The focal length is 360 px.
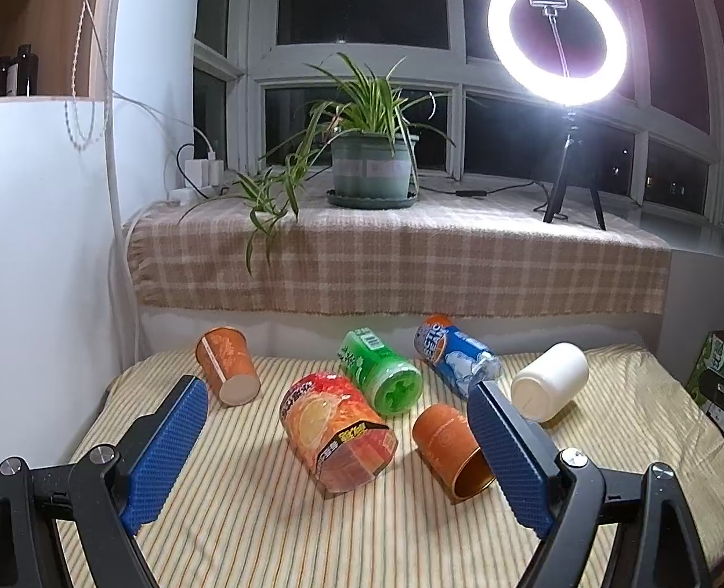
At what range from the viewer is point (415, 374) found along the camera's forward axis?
1.276 ft

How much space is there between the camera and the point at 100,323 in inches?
16.43

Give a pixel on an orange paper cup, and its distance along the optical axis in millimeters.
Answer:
(227, 364), 386 millimeters

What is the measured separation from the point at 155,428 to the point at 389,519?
265 millimetres

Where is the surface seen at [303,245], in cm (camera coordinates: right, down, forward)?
(-7.6, -6.5, 46.4)

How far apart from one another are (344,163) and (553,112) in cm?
107.1

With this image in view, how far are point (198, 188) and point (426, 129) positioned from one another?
0.831m

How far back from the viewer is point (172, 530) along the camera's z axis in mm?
230

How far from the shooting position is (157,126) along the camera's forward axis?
1.690ft

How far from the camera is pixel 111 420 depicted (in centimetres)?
34.1

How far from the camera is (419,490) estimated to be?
302 millimetres

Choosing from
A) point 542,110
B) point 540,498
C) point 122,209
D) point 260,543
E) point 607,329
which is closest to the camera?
point 540,498

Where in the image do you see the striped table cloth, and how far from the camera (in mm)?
(275, 557), 226 mm

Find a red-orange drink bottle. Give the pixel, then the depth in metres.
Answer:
(339, 438), 0.273 metres

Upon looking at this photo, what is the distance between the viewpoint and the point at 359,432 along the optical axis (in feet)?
0.902

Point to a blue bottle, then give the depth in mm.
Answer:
[455, 355], 428 mm

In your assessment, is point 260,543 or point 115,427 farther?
point 115,427

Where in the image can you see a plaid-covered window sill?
(391, 261)

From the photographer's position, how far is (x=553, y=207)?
0.515m

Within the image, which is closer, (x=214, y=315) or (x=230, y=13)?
(x=214, y=315)

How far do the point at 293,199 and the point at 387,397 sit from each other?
0.248 metres

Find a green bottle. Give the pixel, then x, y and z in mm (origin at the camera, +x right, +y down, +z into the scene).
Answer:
(379, 371), at (20, 85, 386)

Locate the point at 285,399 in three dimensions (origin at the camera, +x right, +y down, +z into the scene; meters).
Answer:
(-0.073, 0.102, 0.330)
